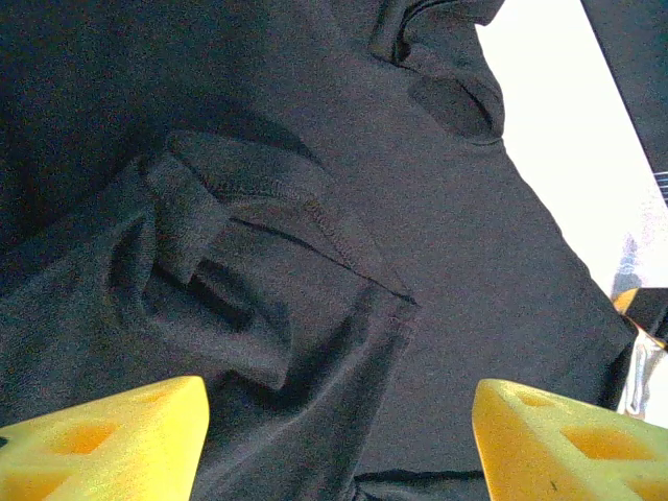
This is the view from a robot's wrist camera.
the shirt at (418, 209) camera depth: 10.4 inches
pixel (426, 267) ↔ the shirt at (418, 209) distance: 1.6 inches
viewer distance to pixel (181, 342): 5.8 inches
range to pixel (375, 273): 9.5 inches
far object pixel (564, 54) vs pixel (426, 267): Pixel (564, 54)
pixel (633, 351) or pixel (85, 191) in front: Pixel (85, 191)
